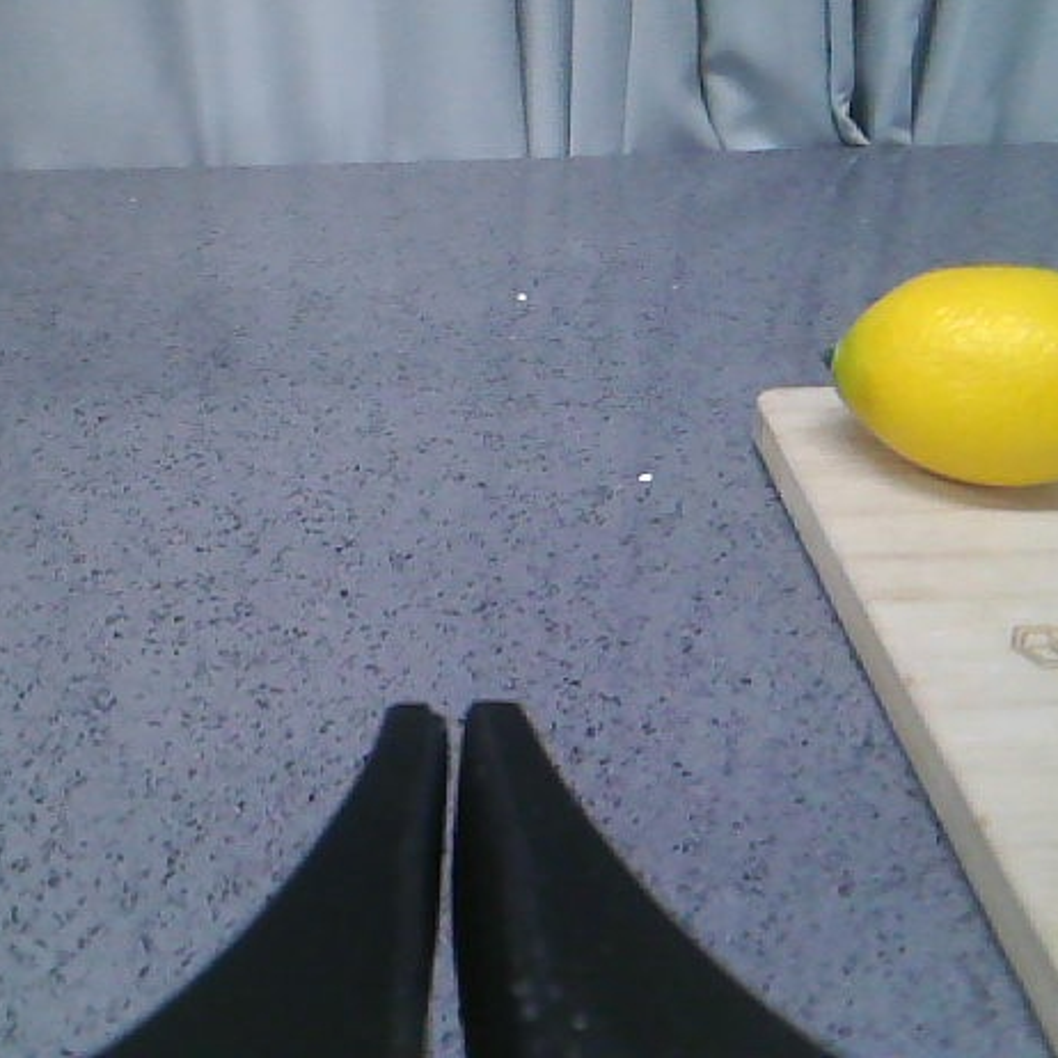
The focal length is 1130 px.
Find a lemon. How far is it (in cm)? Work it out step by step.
Location: (995, 372)
Endpoints: (999, 266), (999, 484)
Span in the image = 484 - 266 = 218 px
Actual span ≈ 6.3 cm
Distance from the camera = focal length * actual span / span in the image = 1130 * 6.3 / 218 = 32.7 cm
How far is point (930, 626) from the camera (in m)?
0.29
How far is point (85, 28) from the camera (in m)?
0.64
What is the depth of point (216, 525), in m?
0.37
